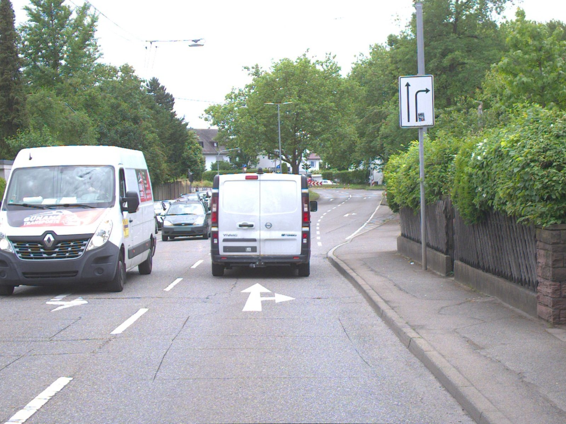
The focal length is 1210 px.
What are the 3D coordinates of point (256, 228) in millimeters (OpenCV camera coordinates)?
(-471, 285, 21545)

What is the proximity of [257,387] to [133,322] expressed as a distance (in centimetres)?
496

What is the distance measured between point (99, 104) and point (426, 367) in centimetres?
5595

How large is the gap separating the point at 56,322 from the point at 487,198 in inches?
216

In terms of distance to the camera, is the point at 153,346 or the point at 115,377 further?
the point at 153,346

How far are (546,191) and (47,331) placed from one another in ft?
18.3

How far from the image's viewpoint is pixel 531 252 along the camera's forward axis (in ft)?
44.4

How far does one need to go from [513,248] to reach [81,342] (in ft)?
18.0

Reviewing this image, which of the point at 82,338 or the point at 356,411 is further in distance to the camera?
the point at 82,338

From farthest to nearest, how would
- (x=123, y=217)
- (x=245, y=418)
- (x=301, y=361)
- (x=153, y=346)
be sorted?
1. (x=123, y=217)
2. (x=153, y=346)
3. (x=301, y=361)
4. (x=245, y=418)

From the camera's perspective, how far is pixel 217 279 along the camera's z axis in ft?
70.8

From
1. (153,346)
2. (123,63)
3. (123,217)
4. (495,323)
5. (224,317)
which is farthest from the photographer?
(123,63)

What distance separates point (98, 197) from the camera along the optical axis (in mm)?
19965

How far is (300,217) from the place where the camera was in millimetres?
21569

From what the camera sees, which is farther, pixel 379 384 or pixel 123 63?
pixel 123 63

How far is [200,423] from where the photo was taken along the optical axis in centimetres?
795

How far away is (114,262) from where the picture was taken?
19.1 meters

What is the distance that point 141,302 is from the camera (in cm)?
1707

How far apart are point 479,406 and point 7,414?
317cm

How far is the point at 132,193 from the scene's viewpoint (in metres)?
20.0

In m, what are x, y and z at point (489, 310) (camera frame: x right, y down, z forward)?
(2.40, 1.14, 14.05)

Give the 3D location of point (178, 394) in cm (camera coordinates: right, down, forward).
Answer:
(-78, 136, 906)

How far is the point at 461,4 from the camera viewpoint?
193ft
